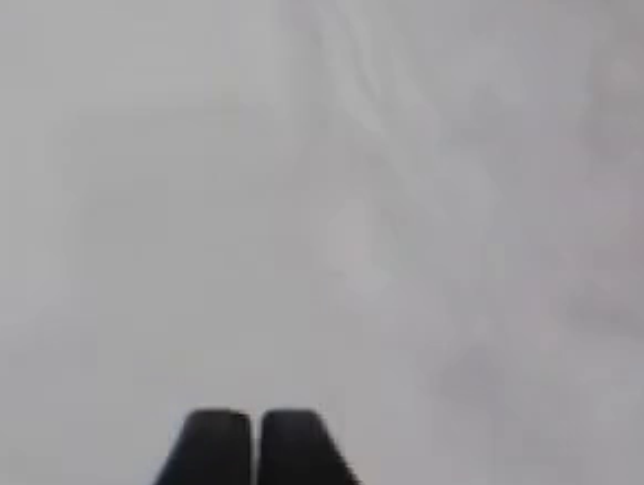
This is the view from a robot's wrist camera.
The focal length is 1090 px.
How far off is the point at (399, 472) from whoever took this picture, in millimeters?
280 millimeters or so.

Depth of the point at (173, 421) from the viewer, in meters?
0.283 meters or so.

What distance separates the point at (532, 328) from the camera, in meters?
0.305 meters or so.

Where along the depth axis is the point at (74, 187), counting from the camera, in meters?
Looks like 0.319 meters.

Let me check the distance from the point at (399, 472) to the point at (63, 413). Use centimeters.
~8.7 centimeters

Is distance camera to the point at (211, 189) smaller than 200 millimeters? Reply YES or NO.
NO

